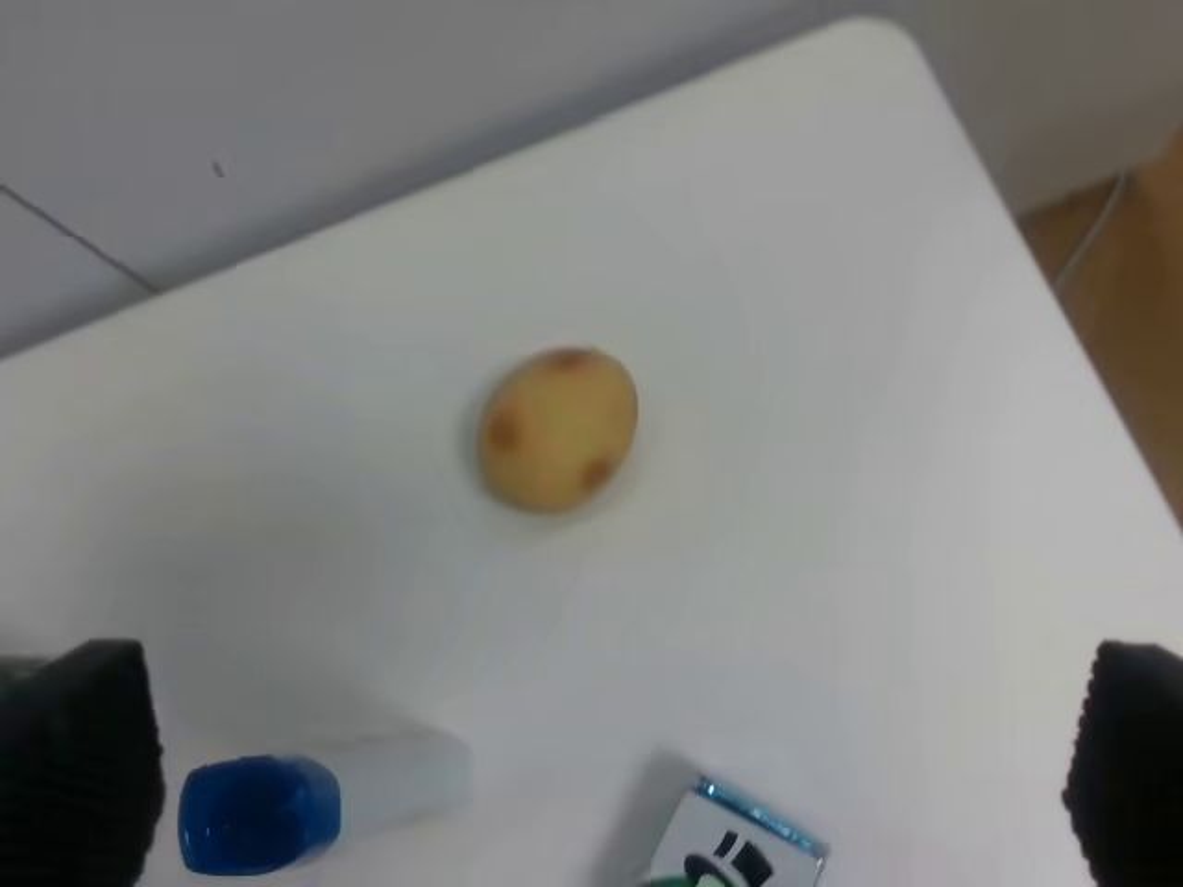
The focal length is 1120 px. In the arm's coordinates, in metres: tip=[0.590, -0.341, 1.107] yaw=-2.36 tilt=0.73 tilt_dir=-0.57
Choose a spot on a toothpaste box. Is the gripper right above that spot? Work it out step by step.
Toothpaste box: pixel (725, 839)
Going straight down, the gripper lands at: (740, 786)
Error right in the picture ≈ -0.005 m
Error up in the picture ≈ -0.019 m
Picture right, in the arm's axes = (cos(yaw), sin(yaw)) = (cos(-2.36), sin(-2.36)) = (-0.710, -0.704)
Picture up, in the arm's axes = (-sin(yaw), cos(yaw)) = (0.704, -0.710)
Move = error right · picture right + error up · picture up = -0.005 · (-0.710, -0.704) + (-0.019) · (0.704, -0.710) = (-0.010, 0.017) m
Goal = tip + move = (0.590, -0.341) + (-0.010, 0.017) = (0.580, -0.324) m
Length of the move = √((-0.010)² + 0.017²) = 0.01972 m
Lined up (within 0.02 m)? 0.01972 < 0.02, so yes
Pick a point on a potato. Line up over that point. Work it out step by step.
Potato: pixel (561, 416)
Going straight down, the gripper lands at: (740, 786)
Error right in the picture ≈ -0.061 m
Error up in the picture ≈ 0.140 m
Picture right, in the arm's axes = (cos(yaw), sin(yaw)) = (cos(-2.36), sin(-2.36)) = (-0.710, -0.704)
Picture up, in the arm's axes = (-sin(yaw), cos(yaw)) = (0.704, -0.710)
Move = error right · picture right + error up · picture up = -0.061 · (-0.710, -0.704) + 0.140 · (0.704, -0.710) = (0.142, -0.056) m
Goal = tip + move = (0.590, -0.341) + (0.142, -0.056) = (0.732, -0.397) m
Length of the move = √(0.142² + (-0.056)²) = 0.153 m
Lined up before the move (within 0.02 m)? 0.153 ≥ 0.02, so no
